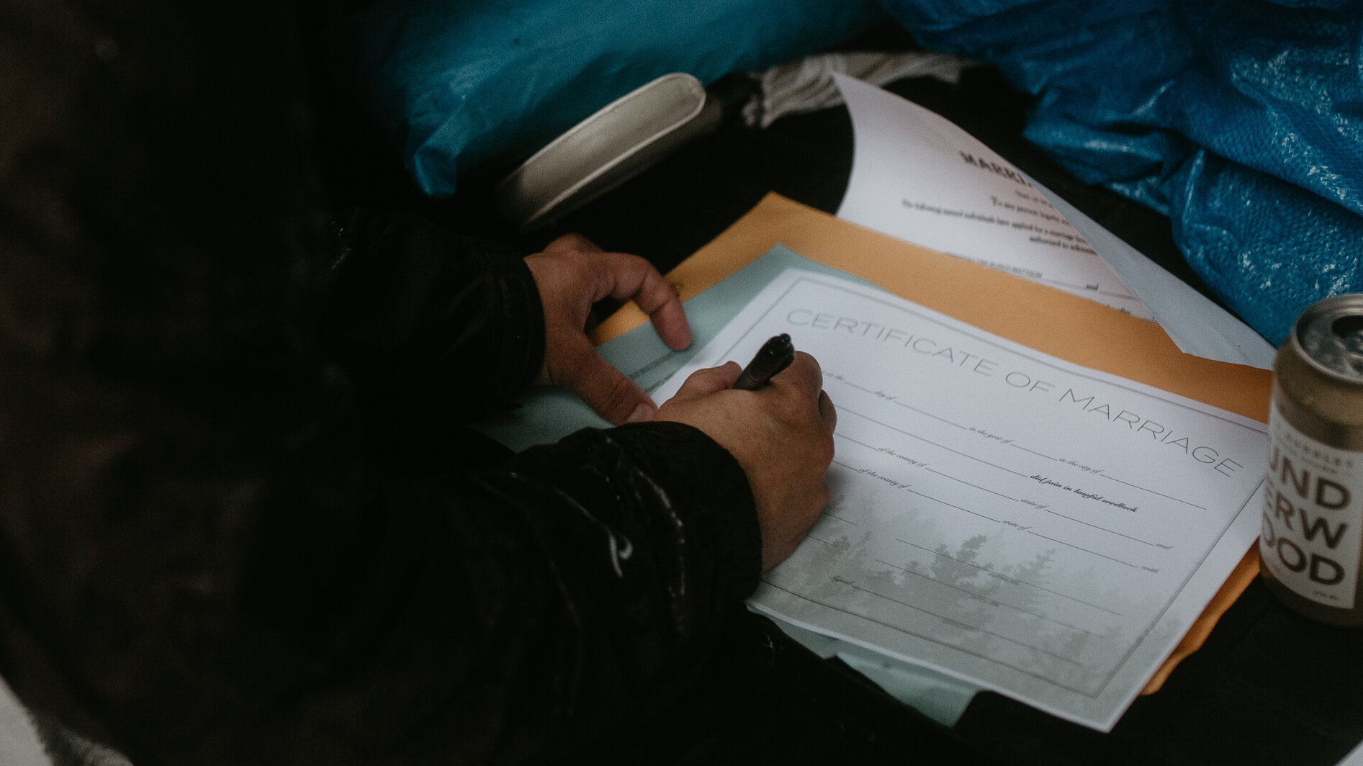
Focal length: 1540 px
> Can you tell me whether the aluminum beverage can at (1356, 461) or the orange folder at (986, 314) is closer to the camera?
Closer: the aluminum beverage can
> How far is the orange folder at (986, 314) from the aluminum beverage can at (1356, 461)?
My estimate is 24.5 cm.
